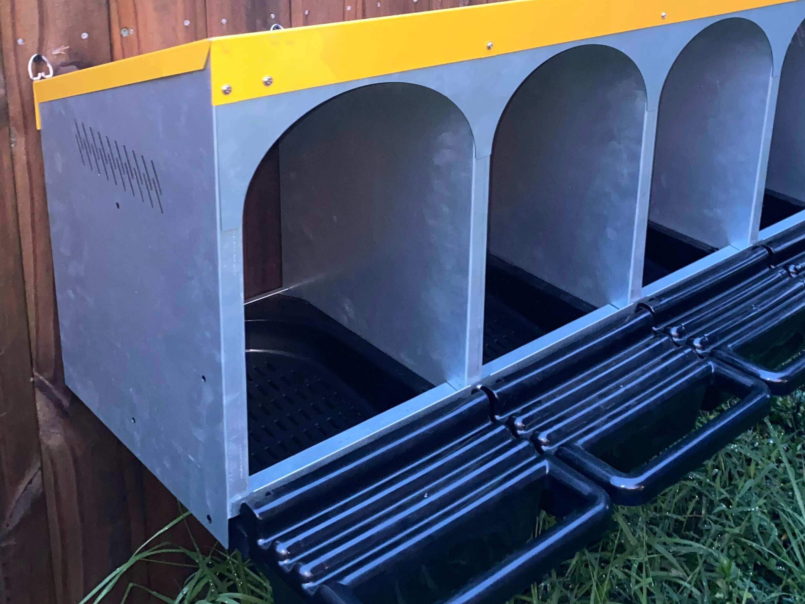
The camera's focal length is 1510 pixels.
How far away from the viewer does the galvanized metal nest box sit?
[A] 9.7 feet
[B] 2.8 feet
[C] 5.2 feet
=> C
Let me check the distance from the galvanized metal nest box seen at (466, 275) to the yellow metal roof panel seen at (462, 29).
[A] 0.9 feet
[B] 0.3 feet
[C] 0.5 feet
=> A
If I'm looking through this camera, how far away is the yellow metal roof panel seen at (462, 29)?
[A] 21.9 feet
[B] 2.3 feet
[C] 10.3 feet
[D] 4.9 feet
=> D
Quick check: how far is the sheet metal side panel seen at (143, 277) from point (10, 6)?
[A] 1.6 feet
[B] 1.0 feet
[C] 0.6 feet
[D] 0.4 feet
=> B
